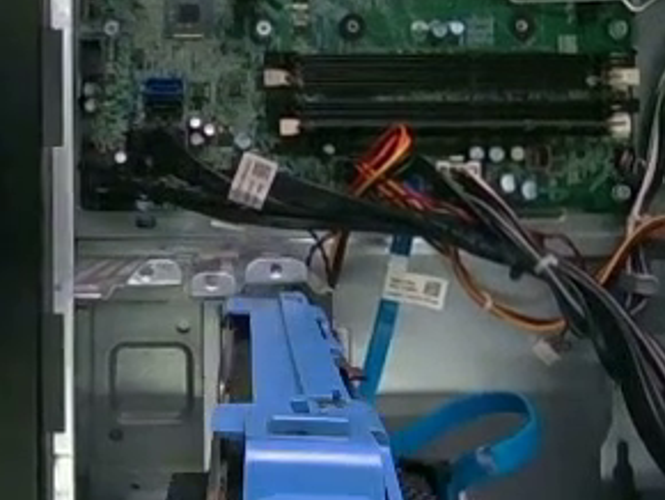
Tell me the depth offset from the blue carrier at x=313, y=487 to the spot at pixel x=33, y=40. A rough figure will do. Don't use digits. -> one hundred twelve millimetres
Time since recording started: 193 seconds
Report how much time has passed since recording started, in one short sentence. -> 193 seconds have passed since recording started.
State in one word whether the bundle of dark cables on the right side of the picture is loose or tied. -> Tied
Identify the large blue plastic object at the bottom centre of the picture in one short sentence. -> It is a blue plastic drive carrier or bracket inside a computer case.
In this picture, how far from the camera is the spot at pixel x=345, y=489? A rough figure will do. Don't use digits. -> one hundred seventeen millimetres
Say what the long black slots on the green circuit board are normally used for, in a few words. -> Holding memory modules
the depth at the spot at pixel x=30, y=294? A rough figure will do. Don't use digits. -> two hundred thirty-four millimetres
